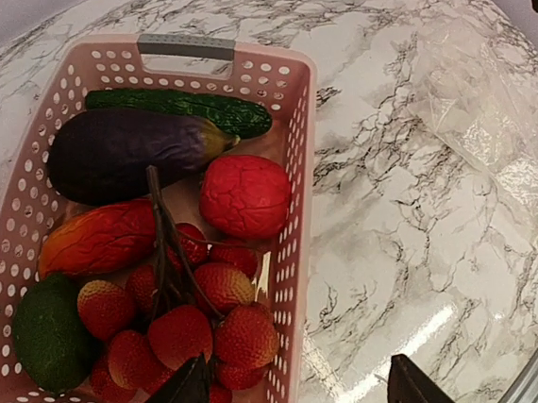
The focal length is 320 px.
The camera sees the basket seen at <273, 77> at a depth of 24.3 cm.
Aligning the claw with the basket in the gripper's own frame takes 1.9 cm left and 8.1 cm up.
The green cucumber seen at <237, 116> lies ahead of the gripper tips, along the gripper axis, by 19.4 cm.
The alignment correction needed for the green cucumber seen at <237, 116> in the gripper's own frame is 4.8 cm left and 5.0 cm up.
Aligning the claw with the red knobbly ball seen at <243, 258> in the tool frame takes 3.7 cm left and 3.7 cm down.
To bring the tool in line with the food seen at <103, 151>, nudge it left.
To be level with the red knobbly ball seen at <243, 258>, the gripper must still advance 12.3 cm.
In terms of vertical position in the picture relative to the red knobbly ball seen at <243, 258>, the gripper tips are further down.
